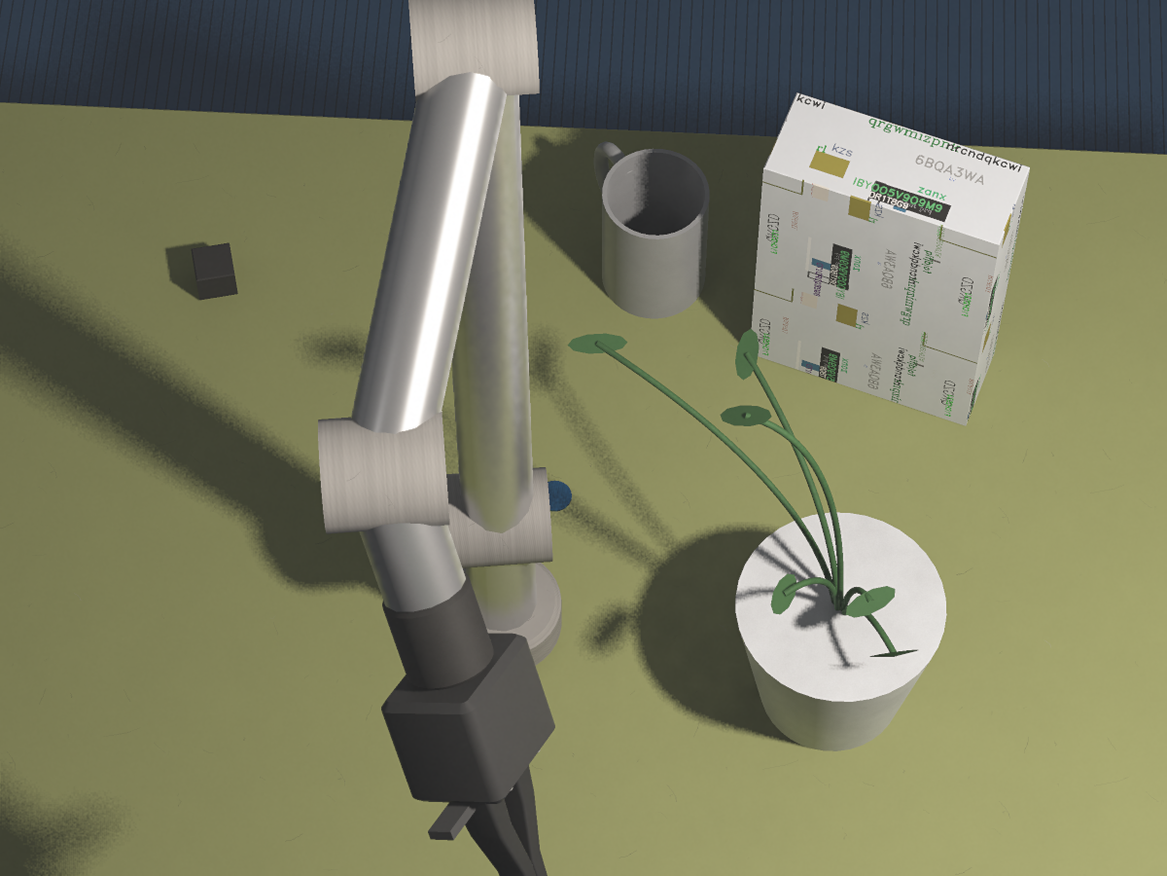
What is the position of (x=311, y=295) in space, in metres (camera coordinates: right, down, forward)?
(-0.184, -0.097, 2.472)

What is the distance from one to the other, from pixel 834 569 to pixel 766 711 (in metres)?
0.147

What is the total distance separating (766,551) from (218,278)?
1.472 feet

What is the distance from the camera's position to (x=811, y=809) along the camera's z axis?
7.507 feet

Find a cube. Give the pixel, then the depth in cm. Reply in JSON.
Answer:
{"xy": [214, 271], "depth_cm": 245.0}

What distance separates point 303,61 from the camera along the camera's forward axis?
3663 mm

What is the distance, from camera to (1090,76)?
3653mm

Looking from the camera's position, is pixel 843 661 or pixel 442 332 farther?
pixel 843 661

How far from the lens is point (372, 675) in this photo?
233.4 centimetres

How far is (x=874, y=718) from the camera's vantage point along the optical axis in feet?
7.386

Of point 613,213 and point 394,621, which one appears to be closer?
point 394,621

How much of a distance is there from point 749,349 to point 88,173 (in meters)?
0.563

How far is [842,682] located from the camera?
2203mm

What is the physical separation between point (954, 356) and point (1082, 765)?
27.5 cm

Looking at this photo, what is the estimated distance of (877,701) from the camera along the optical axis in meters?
2.209

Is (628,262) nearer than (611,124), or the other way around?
(628,262)

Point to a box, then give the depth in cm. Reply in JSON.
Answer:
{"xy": [884, 257], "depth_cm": 228.3}

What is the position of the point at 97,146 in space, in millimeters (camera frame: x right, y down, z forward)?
(-337, -202, 2530)

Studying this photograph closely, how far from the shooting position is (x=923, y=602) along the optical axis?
7.313ft
